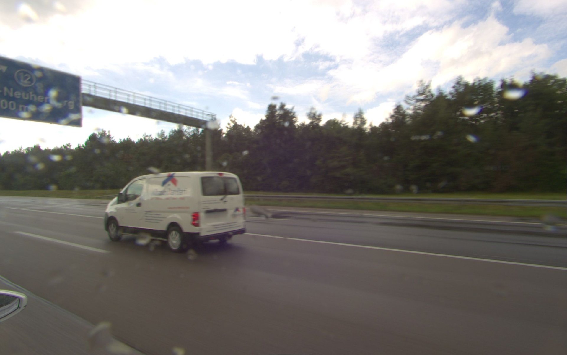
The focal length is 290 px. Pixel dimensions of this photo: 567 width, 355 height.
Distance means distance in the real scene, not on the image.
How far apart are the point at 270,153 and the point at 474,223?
26084mm

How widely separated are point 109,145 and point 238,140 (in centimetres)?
2320

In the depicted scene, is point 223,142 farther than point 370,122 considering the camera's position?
Yes

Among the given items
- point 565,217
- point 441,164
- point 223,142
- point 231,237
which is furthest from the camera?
point 223,142

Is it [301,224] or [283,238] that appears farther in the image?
[301,224]

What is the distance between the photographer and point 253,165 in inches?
1389

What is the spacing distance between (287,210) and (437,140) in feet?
63.5

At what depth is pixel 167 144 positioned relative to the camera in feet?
155

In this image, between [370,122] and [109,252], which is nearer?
[109,252]

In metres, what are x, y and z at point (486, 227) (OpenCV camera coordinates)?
(7.24, 1.54, 10.36)

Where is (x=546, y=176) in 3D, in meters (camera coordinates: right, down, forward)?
(23.30, -0.52, 25.77)

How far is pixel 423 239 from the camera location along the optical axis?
8.12 metres

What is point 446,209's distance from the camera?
52.9 feet

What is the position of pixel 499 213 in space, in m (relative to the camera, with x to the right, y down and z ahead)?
(10.85, 1.46, 14.60)

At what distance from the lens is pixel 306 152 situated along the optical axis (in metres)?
34.6

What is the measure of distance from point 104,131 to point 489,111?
41.0m

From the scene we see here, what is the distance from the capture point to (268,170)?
112 ft

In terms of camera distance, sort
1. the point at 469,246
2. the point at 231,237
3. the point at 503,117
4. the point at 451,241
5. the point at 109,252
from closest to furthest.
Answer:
the point at 231,237 → the point at 109,252 → the point at 469,246 → the point at 451,241 → the point at 503,117

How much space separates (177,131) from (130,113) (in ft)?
122

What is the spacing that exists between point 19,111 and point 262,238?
20657 millimetres

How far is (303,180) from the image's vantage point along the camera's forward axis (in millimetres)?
31285

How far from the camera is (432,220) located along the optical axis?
12674 mm

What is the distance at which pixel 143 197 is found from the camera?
272 inches
